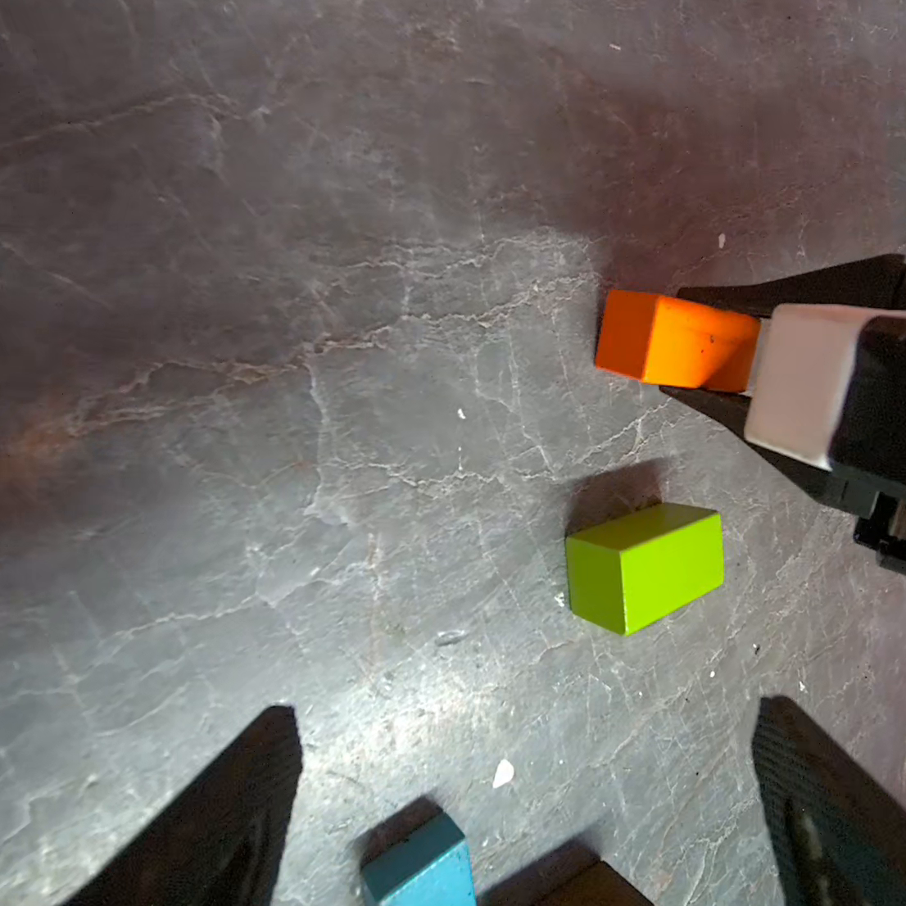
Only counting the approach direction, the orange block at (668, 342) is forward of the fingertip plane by 5 inches.
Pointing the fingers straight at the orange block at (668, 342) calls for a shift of 2 inches right and 1 inch up.
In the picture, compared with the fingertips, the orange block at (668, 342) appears higher.
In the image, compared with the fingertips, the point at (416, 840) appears lower.
